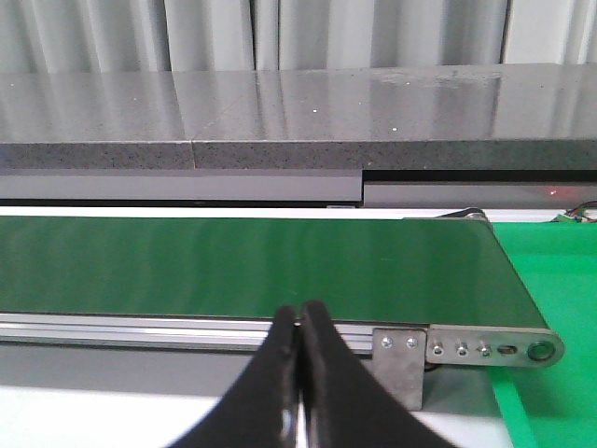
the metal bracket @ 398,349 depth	291 mm
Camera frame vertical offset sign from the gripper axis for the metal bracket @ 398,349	down
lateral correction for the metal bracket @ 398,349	right by 63 mm
